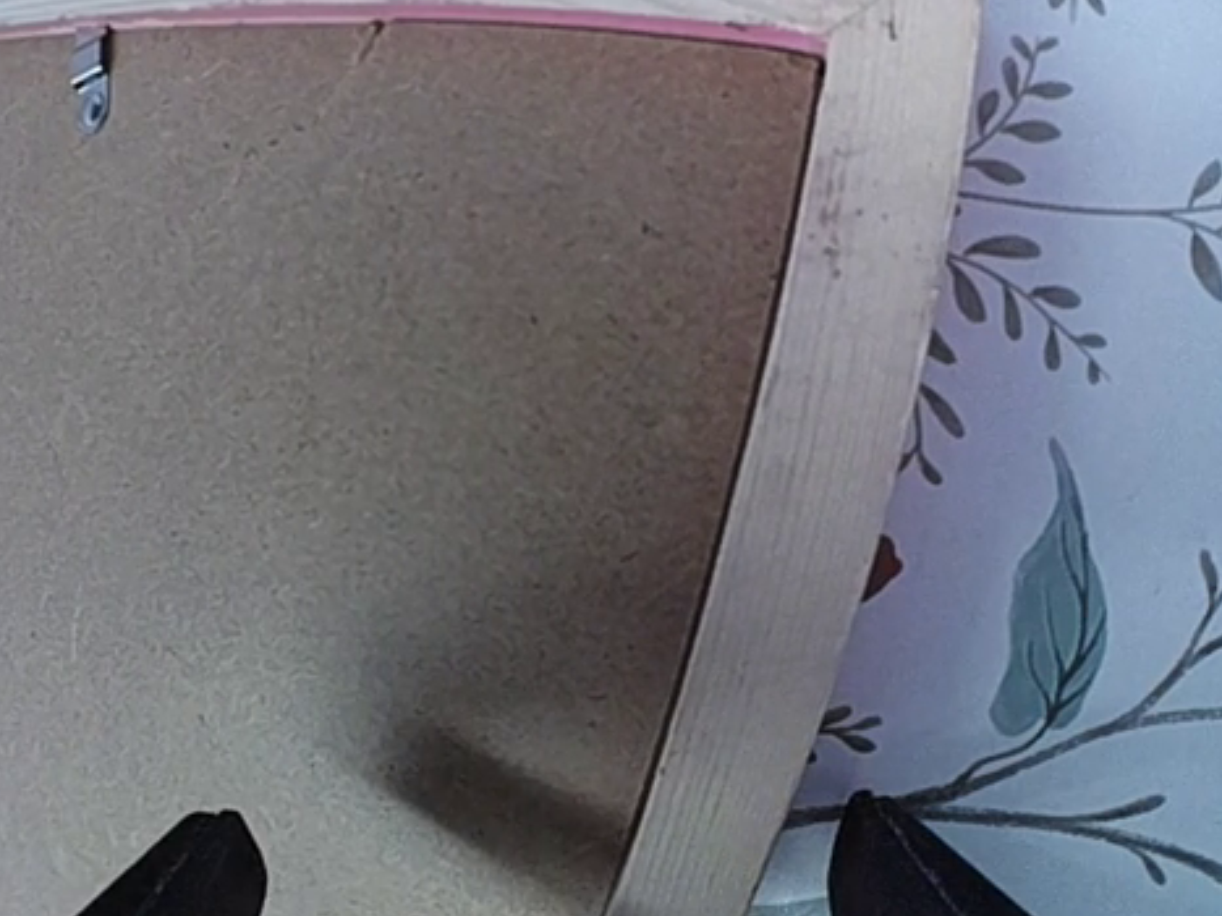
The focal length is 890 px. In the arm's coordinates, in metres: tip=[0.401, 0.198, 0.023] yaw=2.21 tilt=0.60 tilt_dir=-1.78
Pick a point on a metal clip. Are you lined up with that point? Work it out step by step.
Metal clip: at (90, 61)
Going straight down, the gripper lands at: (564, 834)
Offset right in the image ≈ -0.080 m
Offset up in the image ≈ 0.112 m
Image right, in the arm's axes = (cos(yaw), sin(yaw)) = (cos(2.21), sin(2.21)) = (-0.597, 0.803)
Image up, in the arm's axes = (-sin(yaw), cos(yaw)) = (-0.803, -0.597)
Move = offset right * image right + offset up * image up = -0.080 * (-0.597, 0.803) + 0.112 * (-0.803, -0.597) = (-0.042, -0.131) m
Goal = tip + move = (0.401, 0.198) + (-0.042, -0.131) = (0.359, 0.067) m
Distance to move = sqrt((-0.042)^2 + (-0.131)^2) = 0.138 m
Lined up (within 0.02 m)? 0.138 >= 0.02, so no
